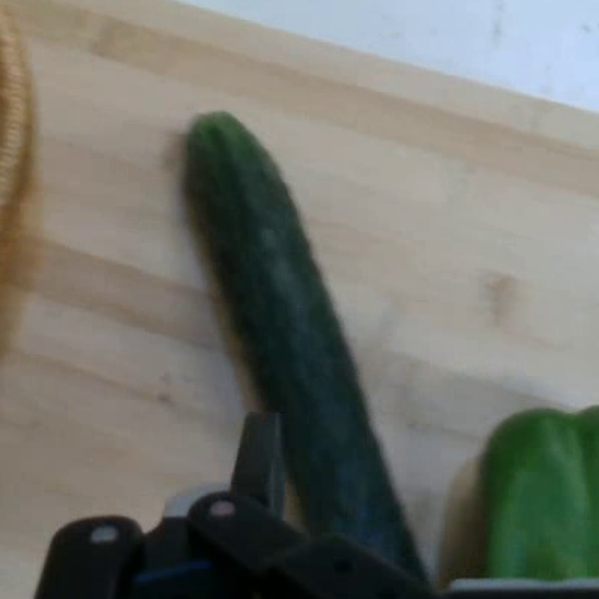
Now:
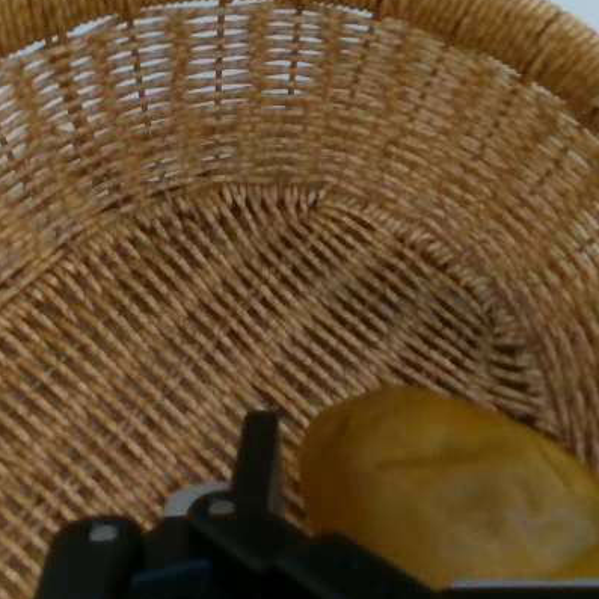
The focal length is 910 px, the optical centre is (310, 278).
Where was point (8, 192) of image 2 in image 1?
out of view
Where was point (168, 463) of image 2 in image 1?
out of view
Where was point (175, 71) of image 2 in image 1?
out of view
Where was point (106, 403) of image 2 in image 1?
out of view
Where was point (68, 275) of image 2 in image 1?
out of view
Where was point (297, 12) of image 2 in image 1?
out of view
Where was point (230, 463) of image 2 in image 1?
out of view
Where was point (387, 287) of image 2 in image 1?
out of view
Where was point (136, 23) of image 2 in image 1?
out of view
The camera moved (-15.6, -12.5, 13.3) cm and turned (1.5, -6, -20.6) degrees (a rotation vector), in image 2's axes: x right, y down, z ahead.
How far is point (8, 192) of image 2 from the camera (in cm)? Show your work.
In image 1: out of view, so can't triangulate
Depth ≈ 27.9 cm
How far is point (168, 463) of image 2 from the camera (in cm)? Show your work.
In image 1: out of view, so can't triangulate
Depth ≈ 25.9 cm
